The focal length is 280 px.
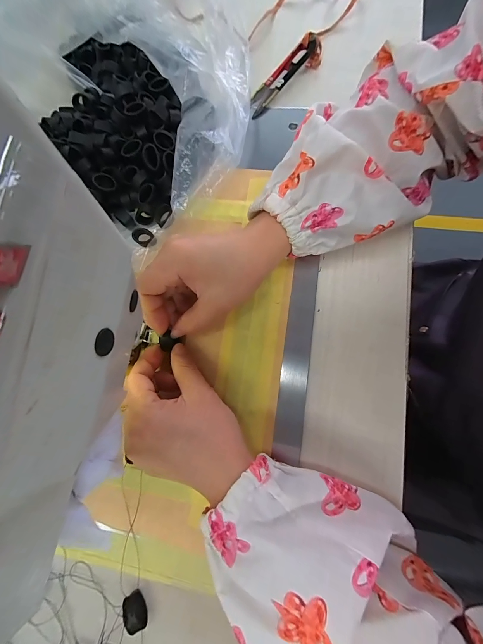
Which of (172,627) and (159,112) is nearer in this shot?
(172,627)

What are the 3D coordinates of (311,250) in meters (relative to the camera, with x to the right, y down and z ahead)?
(0.055, -0.056, 0.218)

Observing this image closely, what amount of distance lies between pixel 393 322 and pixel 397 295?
25 mm

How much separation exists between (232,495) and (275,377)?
0.093 m

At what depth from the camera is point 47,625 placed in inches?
7.94

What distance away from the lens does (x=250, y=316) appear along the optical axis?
242mm

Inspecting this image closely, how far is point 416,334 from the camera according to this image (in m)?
0.342

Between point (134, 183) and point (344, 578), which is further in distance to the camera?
point (134, 183)

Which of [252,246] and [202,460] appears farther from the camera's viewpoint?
[252,246]

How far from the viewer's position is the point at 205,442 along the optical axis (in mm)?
173

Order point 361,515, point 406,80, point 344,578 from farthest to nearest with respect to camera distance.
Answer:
point 406,80 → point 361,515 → point 344,578

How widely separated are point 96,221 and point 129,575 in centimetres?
25.4

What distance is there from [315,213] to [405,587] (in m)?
0.240

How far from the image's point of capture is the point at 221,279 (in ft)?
0.652

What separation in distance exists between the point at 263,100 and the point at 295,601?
401 millimetres

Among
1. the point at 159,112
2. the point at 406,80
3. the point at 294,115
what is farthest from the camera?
the point at 294,115

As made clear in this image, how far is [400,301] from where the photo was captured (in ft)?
0.768

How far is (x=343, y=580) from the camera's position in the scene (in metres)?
0.137

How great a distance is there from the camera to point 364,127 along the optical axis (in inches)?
7.77

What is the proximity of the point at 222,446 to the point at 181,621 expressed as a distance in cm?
14.4

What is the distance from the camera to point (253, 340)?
0.236 m

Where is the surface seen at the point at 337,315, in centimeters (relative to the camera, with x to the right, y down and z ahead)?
(8.3, -0.6, 23.8)

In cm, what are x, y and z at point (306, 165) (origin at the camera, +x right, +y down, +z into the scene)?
(4.4, -10.6, 18.7)
